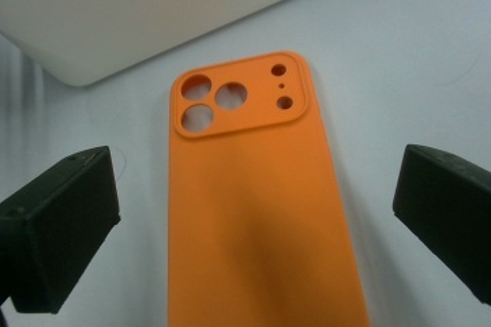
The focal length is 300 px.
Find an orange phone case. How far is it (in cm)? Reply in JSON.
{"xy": [263, 269], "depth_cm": 11.5}
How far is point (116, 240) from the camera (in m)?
0.145
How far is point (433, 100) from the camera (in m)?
0.142
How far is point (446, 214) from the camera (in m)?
0.075
